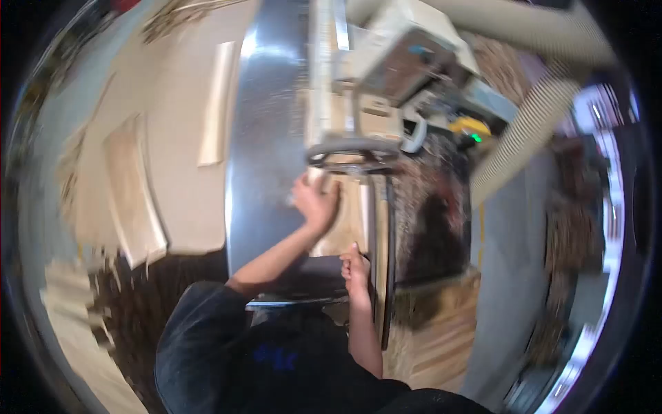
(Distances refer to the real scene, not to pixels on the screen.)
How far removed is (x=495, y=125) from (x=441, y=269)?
1.849ft

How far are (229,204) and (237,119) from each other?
0.846 ft

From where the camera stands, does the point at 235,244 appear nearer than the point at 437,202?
Yes

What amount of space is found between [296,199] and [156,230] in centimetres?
44.7

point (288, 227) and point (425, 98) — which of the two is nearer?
point (425, 98)

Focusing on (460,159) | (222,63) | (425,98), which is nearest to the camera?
(425,98)

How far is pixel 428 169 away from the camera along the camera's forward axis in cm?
68.7

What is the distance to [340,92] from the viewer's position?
0.422 meters

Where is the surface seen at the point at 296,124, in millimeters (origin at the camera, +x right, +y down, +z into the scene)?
(-89, -245, 591)

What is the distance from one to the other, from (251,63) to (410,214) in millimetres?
762

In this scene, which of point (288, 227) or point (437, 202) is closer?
point (288, 227)

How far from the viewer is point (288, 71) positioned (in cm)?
59.7

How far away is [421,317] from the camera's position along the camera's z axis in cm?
98.2

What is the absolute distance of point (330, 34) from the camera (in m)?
0.445

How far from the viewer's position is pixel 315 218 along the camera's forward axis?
50.5cm

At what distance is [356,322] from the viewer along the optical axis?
46.1 centimetres

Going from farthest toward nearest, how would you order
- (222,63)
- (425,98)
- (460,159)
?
(460,159) → (222,63) → (425,98)

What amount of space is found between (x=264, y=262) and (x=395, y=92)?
0.456m

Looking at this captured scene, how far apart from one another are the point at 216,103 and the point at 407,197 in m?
0.697

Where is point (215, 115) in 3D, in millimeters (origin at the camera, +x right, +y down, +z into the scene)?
(-350, -289, 552)

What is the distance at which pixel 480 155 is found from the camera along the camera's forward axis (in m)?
0.710

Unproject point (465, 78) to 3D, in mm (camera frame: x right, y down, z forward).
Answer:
(353, -329, 379)

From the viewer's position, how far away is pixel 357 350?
1.324 feet
